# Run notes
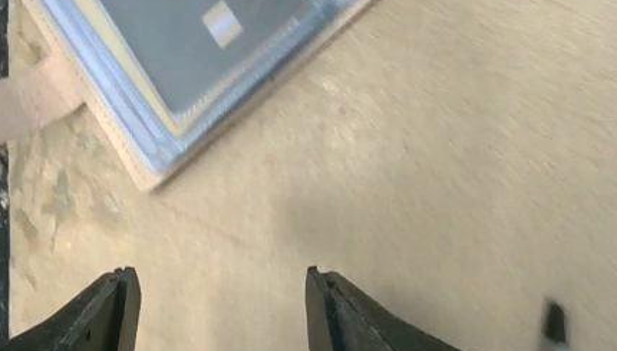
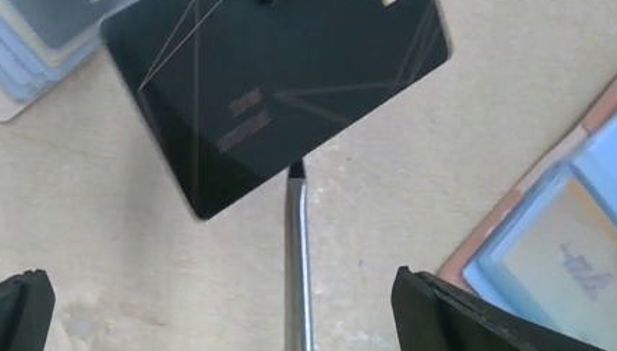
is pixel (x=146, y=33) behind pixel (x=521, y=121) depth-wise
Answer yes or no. No
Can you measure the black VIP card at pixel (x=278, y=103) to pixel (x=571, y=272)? Looks like 211 mm.
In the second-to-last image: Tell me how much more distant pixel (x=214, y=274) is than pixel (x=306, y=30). By about 35 mm.
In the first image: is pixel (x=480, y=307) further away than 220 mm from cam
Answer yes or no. No
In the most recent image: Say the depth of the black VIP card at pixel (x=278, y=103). Close to 148 mm.
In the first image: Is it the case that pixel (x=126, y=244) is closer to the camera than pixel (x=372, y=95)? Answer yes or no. No
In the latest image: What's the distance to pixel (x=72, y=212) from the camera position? The depth is 241 mm.
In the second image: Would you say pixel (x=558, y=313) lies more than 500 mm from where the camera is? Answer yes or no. No
